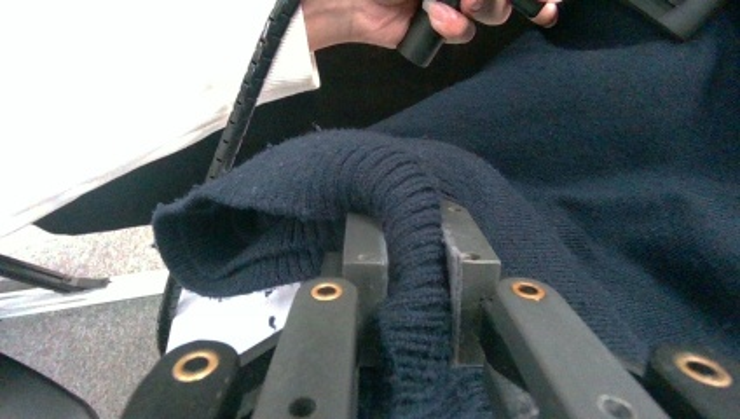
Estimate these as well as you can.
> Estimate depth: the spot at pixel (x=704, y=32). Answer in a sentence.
The z-distance from the camera to the spot at pixel (x=704, y=32) is 19.1cm.
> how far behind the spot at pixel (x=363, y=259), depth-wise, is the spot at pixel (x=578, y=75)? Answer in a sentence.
The spot at pixel (x=578, y=75) sits deeper in the scene than the spot at pixel (x=363, y=259), by 11.9cm.
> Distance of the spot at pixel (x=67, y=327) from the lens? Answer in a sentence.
From the lens, the spot at pixel (x=67, y=327) is about 100.2cm away.
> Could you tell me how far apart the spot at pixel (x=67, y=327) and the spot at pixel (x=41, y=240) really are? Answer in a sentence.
The straight-line distance between the spot at pixel (x=67, y=327) and the spot at pixel (x=41, y=240) is 38.6cm.
